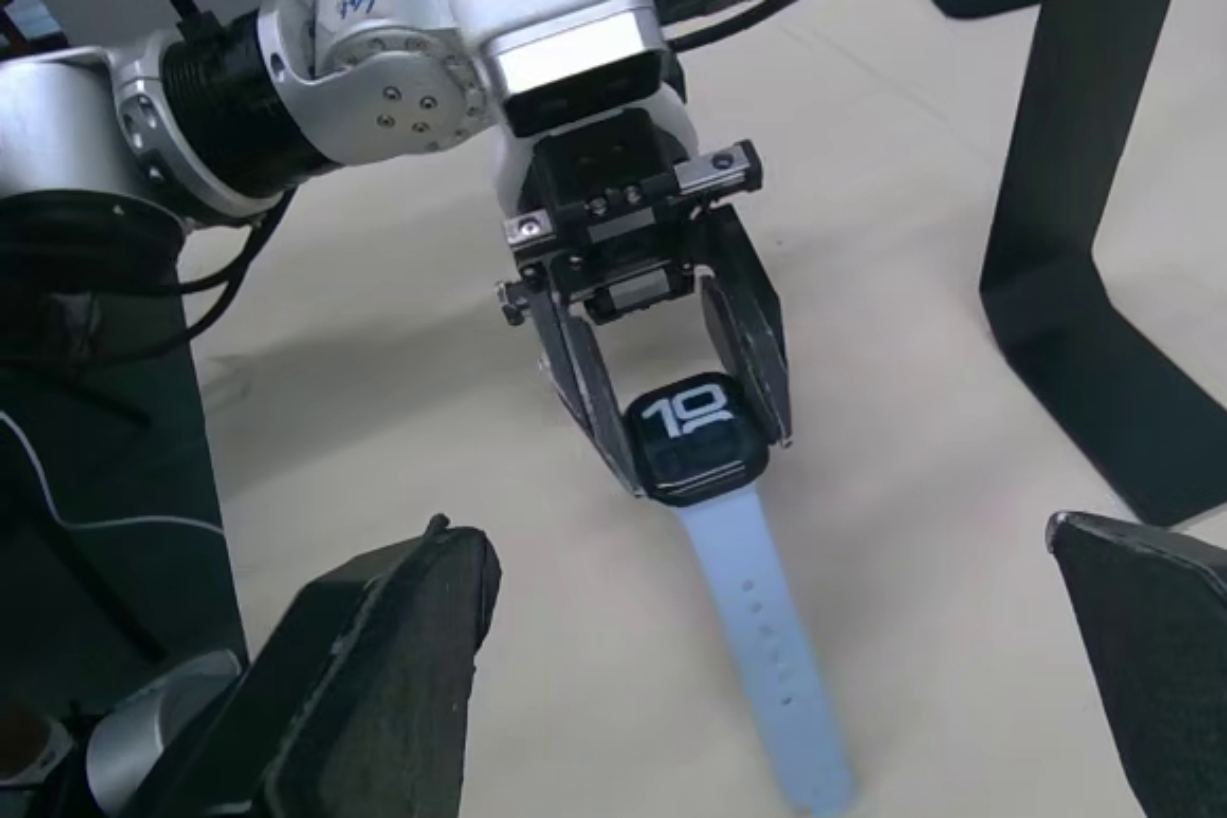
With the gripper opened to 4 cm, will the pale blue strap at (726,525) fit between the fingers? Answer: yep
